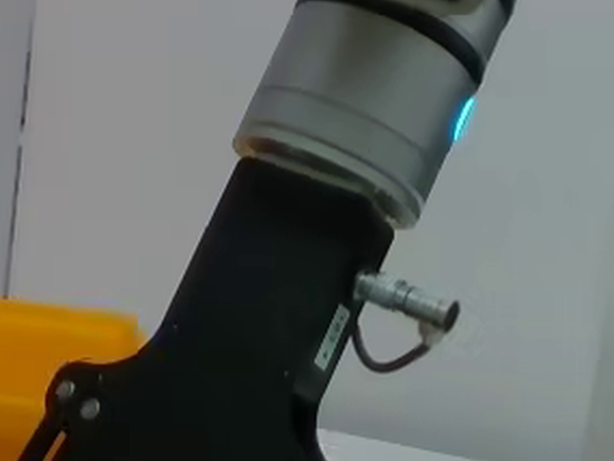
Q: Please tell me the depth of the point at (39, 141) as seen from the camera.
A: 35.3 inches.
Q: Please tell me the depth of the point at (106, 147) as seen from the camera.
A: 35.0 inches.
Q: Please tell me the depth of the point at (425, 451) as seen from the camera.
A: 32.4 inches.
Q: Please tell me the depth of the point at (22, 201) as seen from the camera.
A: 35.6 inches.
